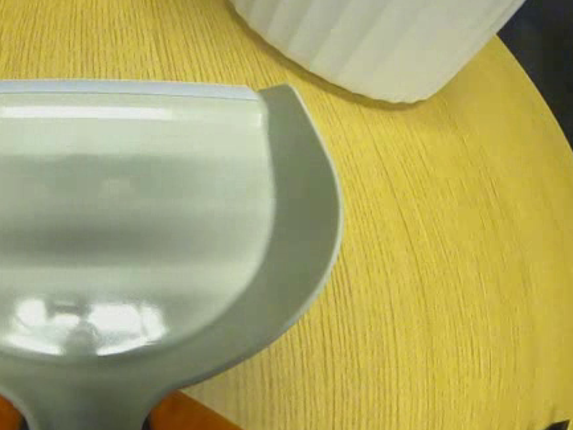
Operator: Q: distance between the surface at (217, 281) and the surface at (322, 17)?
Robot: They're about 171 mm apart.
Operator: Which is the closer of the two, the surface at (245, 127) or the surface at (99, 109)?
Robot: It's the surface at (99, 109).
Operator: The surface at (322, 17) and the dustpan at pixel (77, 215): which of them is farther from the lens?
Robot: The surface at (322, 17).
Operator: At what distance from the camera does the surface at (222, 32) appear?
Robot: Roughly 262 mm from the viewpoint.
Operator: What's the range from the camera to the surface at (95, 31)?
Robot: Its depth is about 219 mm.
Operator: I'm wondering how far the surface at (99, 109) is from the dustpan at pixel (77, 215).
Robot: Straight line: 54 mm.
